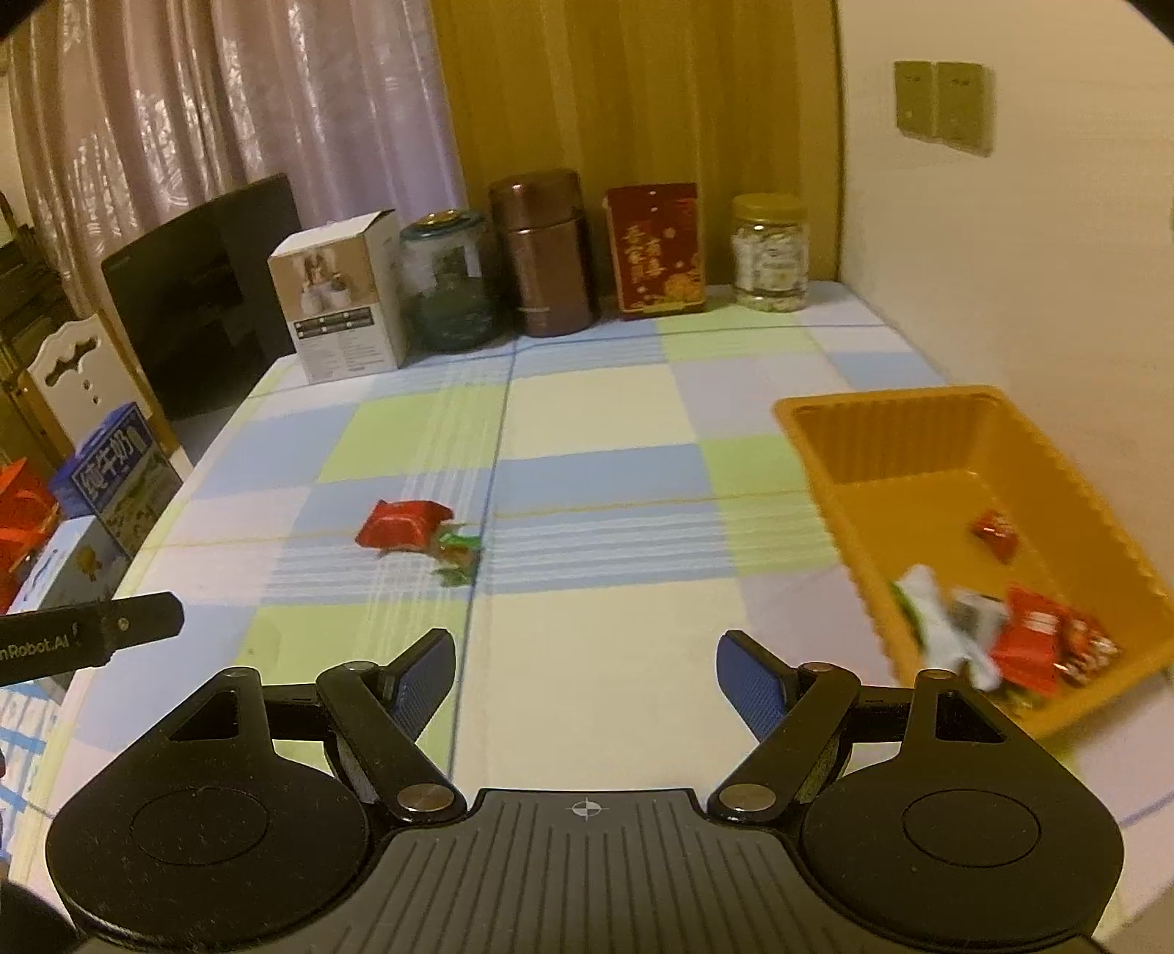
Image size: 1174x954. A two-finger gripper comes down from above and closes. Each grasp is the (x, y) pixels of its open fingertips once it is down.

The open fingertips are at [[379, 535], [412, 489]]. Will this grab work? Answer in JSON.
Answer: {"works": false, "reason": "finger_hits_object"}

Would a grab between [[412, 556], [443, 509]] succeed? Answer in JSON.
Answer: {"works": true}

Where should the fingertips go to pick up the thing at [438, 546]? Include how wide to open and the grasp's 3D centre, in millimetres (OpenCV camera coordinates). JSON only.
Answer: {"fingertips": [[414, 575], [458, 499]], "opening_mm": 79, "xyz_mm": [-107, 19, 394]}

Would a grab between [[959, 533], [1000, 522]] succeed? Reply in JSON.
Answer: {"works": true}

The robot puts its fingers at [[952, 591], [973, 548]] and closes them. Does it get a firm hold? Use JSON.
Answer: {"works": false, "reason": "misses"}

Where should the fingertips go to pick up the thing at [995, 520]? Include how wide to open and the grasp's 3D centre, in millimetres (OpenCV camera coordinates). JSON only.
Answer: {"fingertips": [[971, 550], [981, 506]], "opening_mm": 53, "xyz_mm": [284, 14, 323]}

